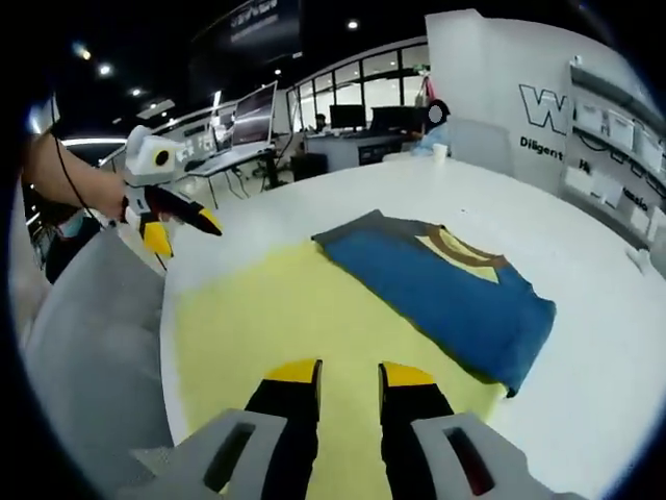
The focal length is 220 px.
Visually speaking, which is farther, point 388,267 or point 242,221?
point 242,221

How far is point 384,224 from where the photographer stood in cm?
37.6

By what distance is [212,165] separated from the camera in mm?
598

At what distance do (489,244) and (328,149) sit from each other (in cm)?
246.7

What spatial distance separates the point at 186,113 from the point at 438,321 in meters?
7.122

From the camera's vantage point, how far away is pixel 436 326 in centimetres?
20.0

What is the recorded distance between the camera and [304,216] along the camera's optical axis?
0.446 m

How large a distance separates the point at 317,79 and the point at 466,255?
6277 mm

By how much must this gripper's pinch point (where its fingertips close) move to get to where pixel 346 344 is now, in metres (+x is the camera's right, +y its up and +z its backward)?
(-0.010, -0.025, -0.073)

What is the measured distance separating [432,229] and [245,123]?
0.823 metres

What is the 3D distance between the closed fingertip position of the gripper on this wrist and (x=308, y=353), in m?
0.087

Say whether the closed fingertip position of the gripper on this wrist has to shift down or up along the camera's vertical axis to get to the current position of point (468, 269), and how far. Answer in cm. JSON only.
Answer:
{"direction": "up", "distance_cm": 4.4}

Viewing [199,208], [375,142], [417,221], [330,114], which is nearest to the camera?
[199,208]

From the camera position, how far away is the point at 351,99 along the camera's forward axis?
3919 millimetres

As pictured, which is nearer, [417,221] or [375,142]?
[417,221]

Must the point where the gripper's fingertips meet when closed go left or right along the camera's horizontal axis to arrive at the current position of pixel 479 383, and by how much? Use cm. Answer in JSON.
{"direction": "right", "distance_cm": 10.5}

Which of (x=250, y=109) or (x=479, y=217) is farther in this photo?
(x=250, y=109)

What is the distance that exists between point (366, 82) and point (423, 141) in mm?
2918

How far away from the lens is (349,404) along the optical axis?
15.1 centimetres

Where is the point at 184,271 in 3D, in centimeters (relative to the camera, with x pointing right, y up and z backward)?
(-29.0, -2.0, -32.4)

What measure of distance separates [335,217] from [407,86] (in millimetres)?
3849

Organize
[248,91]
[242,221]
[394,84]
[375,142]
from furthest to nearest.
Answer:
1. [248,91]
2. [394,84]
3. [375,142]
4. [242,221]

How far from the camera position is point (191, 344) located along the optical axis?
201 millimetres

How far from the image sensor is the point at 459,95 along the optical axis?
1.732 m

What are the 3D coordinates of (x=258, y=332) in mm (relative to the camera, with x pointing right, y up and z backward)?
(-93, -78, -217)

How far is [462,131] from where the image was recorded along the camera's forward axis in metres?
0.914

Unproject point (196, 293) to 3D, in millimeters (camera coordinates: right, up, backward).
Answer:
(-223, -49, -275)
